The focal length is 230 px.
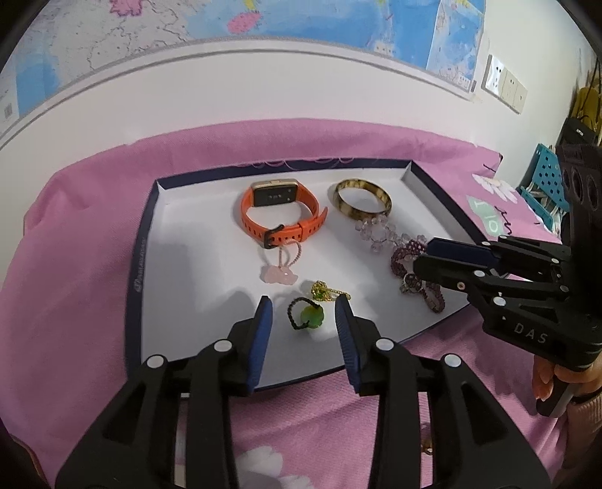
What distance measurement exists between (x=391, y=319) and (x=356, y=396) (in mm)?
61

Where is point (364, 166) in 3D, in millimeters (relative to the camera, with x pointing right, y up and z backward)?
(71, 88, -251)

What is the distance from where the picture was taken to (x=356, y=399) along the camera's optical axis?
0.370 ft

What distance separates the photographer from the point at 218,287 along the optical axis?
0.152 metres

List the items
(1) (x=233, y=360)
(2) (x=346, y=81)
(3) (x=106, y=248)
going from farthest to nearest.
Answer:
(2) (x=346, y=81)
(3) (x=106, y=248)
(1) (x=233, y=360)

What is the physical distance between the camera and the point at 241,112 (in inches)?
9.89

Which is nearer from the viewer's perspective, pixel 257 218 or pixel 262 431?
pixel 262 431

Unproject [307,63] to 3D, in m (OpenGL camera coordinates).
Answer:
(0.006, 0.223, -0.224)

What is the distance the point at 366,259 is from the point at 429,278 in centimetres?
5.6

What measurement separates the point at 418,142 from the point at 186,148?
356 mm

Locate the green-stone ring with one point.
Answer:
(309, 317)

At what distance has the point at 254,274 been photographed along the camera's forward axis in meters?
0.163

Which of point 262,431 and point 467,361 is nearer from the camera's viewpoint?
point 262,431

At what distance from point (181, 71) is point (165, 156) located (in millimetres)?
107

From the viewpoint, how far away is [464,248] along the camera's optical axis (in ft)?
0.453

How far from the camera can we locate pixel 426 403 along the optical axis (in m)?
0.109

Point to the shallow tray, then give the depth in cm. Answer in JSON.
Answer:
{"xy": [145, 240], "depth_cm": 14.4}

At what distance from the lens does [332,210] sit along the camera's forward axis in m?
0.219

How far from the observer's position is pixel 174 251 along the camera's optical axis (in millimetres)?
165
